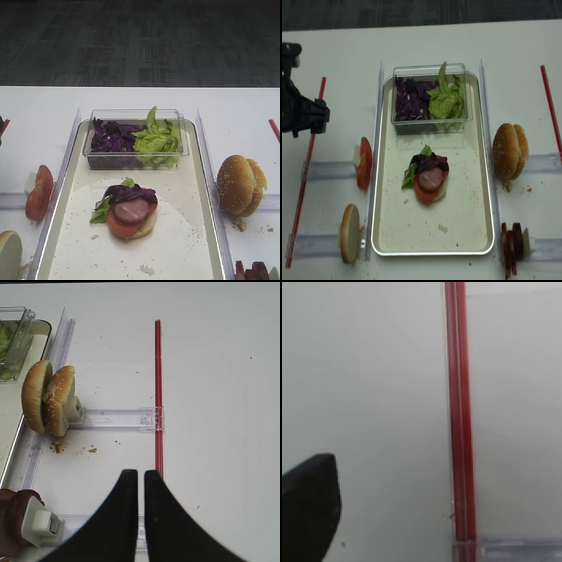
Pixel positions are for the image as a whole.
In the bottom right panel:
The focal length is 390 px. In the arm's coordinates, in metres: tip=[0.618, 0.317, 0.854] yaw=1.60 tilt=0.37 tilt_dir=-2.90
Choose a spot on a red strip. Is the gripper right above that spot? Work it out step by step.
Red strip: at (456, 392)
Spot straight below the gripper: (494, 440)
Offset right in the image: about -0.019 m
Offset up in the image: about 0.025 m
Image right, in the arm's axes = (cos(yaw), sin(yaw)) = (cos(1.60), sin(1.60)) = (-0.029, 1.000)
Image up, in the arm's axes = (-sin(yaw), cos(yaw)) = (-1.000, -0.029)
Move = offset right * image right + offset up * image up = -0.019 * (-0.029, 1.000) + 0.025 * (-1.000, -0.029) = (-0.024, -0.020) m
New position = tip + move = (0.618, 0.317) + (-0.024, -0.020) = (0.594, 0.297) m
Distance to move = sqrt((-0.024)^2 + (-0.020)^2) = 0.031 m
Lined up (within 0.02 m)? 0.031 >= 0.02, so no
